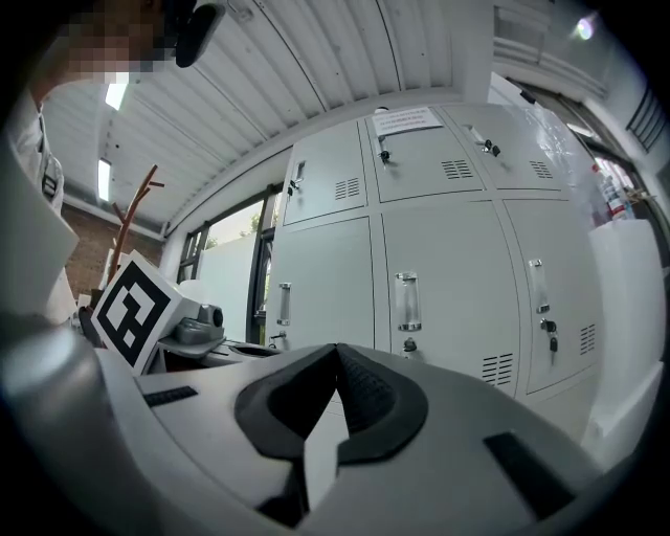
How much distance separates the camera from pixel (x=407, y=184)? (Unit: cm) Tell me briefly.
Roughly 34.2 cm from the viewpoint.
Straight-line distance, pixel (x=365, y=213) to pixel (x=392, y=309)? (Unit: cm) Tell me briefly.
About 22.8 cm.
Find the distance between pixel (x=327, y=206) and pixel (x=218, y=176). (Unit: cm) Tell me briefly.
The distance is about 246.6 cm.
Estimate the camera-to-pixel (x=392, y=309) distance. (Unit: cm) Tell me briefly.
29.0 cm.
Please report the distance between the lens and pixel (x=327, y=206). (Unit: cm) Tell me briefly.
The depth is 41.7 cm.
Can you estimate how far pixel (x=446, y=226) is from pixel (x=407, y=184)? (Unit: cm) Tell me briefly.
The distance is about 14.1 cm.
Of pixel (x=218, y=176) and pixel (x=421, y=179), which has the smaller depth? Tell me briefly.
It looks like pixel (x=421, y=179) is nearer.
